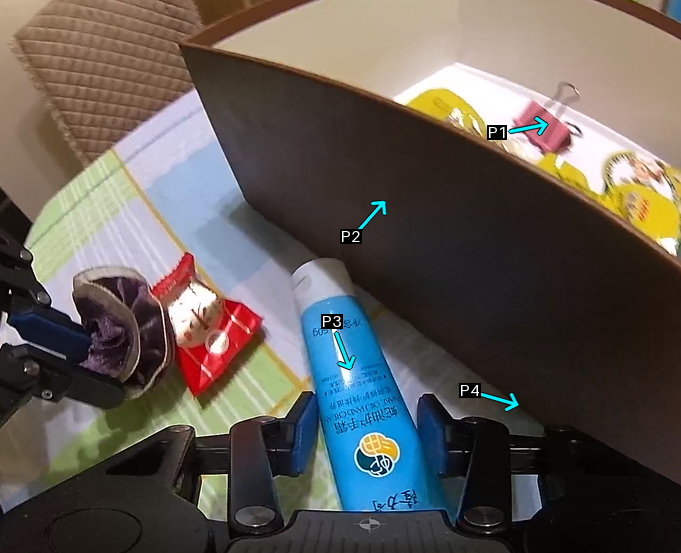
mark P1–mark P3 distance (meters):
0.220
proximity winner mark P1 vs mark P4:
mark P4
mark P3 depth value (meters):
0.140
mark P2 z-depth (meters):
0.123
